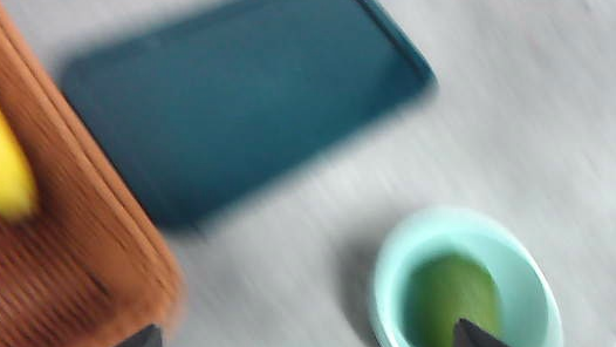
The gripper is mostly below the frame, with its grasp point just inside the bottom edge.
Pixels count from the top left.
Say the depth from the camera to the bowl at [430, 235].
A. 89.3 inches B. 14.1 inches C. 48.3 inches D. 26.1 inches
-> B. 14.1 inches
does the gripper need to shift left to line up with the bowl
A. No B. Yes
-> A. No
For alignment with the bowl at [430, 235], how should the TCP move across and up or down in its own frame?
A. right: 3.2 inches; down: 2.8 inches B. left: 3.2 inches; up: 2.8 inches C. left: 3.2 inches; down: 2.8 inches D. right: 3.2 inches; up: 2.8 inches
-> A. right: 3.2 inches; down: 2.8 inches
